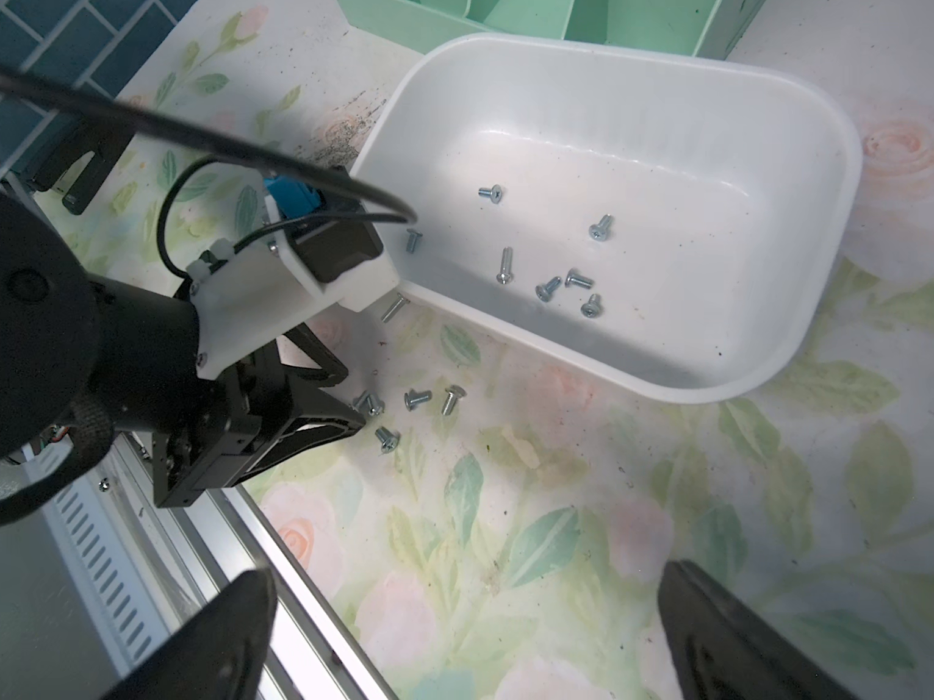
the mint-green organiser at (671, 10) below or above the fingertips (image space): above
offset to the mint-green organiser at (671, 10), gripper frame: 13.7 centimetres to the right / 15.0 centimetres up / 26.4 centimetres forward
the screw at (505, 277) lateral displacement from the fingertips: 3.3 centimetres to the right
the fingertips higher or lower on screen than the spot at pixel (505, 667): higher
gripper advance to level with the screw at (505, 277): 20.4 centimetres
